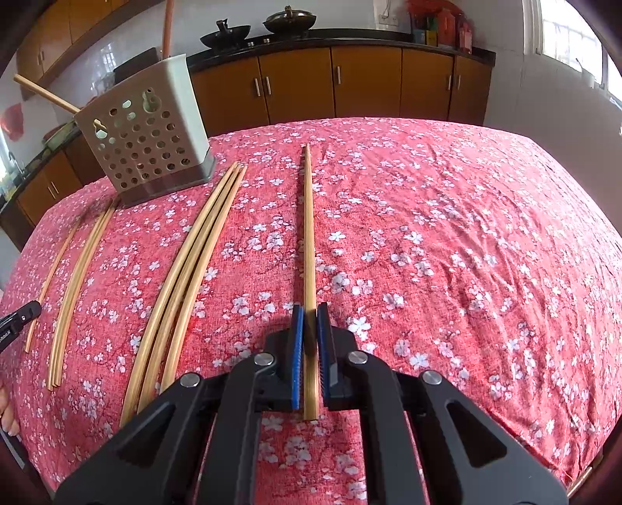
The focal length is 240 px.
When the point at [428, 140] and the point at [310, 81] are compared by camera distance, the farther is the point at [310, 81].
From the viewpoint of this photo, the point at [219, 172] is 24.9 centimeters away.
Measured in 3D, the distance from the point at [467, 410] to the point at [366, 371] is 3.5 centimeters.
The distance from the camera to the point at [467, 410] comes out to 4.6 centimeters.
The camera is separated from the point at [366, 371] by 6.8 centimeters.
